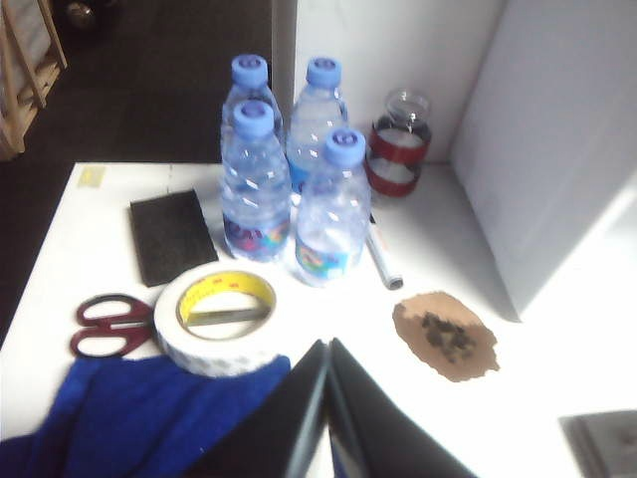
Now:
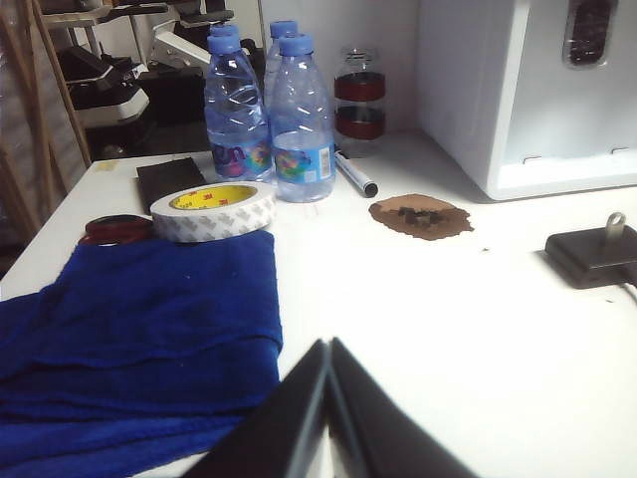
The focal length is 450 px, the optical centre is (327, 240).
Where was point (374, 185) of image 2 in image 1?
[401, 281]
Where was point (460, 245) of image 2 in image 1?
[484, 393]
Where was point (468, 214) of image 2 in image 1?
[495, 339]
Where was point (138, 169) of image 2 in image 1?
[131, 204]
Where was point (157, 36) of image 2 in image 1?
out of view
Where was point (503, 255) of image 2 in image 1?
[527, 421]
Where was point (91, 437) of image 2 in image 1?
out of view
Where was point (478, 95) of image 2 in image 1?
[538, 221]
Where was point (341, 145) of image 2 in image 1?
hidden
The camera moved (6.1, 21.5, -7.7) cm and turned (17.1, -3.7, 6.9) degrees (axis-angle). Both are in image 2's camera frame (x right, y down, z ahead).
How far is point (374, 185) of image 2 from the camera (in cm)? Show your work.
Same point in image 1: (401, 281)
Lens distortion: small
With the camera's turn undone = (401, 281) rotated by (-17.1, 3.7, -6.9) degrees = (451, 414)
Disparity in y = 414 - 185 = 229 px
Pixels from centre = 414 - 240 = 174 px
Depth = (focal length * move down - pixels from centre * move ahead) / disparity = (450 * 21.5 - 174 * (-7.7)) / 229 = (9675 - (-1339.8)) / 229 = 11014.8 / 229 = 48.1 cm
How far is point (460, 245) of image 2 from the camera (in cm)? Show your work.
Same point in image 1: (484, 393)
Lens distortion: small
With the camera's turn undone = (484, 393) rotated by (-17.1, 3.7, -6.9) degrees = (576, 545)
Disparity in y = 545 - 245 = 300 px
Pixels from centre = 545 - 240 = 305 px
Depth = (focal length * move down - pixels from centre * move ahead) / disparity = (450 * 21.5 - 305 * (-7.7)) / 300 = (9675 - (-2348.5)) / 300 = 12023.5 / 300 = 40.1 cm
